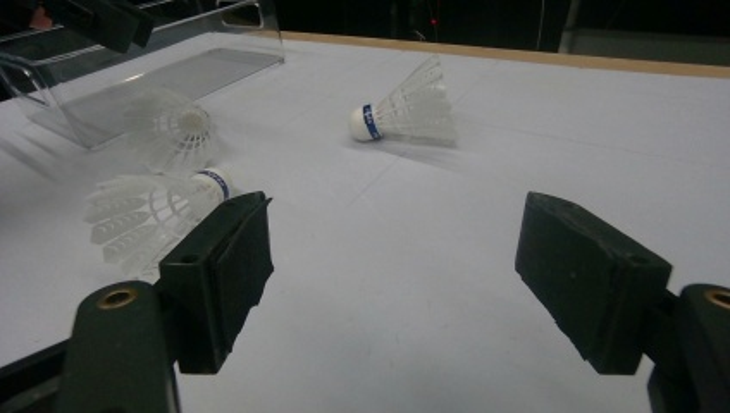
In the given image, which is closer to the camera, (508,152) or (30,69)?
(508,152)

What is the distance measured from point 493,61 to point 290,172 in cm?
26.7

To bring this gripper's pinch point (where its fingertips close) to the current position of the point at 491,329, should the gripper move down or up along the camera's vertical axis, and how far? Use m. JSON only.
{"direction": "down", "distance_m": 0.044}

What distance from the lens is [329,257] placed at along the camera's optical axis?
0.648ft

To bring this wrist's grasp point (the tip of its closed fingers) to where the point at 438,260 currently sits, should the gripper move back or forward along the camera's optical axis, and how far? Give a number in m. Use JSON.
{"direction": "forward", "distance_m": 0.075}

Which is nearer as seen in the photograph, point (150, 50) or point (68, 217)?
point (68, 217)

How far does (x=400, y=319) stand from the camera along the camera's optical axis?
164 millimetres

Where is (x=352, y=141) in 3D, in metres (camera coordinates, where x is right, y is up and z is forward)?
(-0.009, 0.050, 0.292)

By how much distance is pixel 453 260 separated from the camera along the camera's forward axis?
186 millimetres

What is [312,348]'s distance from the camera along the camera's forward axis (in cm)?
15.7

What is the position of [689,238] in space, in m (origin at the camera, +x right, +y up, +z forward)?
(0.158, -0.015, 0.180)

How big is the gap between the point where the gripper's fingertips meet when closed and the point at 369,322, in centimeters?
6.8

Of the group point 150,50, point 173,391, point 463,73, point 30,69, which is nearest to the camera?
point 173,391

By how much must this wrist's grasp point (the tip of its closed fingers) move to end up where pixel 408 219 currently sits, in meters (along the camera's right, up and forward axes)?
(0.017, -0.001, 0.102)

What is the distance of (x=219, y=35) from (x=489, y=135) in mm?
292

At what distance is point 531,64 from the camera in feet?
1.256

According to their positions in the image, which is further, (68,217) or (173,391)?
(68,217)

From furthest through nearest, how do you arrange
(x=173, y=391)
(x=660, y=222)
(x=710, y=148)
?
(x=710, y=148) > (x=660, y=222) > (x=173, y=391)

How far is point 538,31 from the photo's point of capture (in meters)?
1.461

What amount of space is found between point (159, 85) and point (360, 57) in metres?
0.226

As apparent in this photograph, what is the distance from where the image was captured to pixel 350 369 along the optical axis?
0.486 ft

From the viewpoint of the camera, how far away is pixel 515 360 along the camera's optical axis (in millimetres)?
143

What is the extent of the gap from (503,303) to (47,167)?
36.6 cm

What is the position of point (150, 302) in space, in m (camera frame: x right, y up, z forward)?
(-0.036, -0.016, 0.063)

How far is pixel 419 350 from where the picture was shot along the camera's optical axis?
151 mm

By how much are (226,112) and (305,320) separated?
0.868ft

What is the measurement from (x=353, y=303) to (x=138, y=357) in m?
0.126
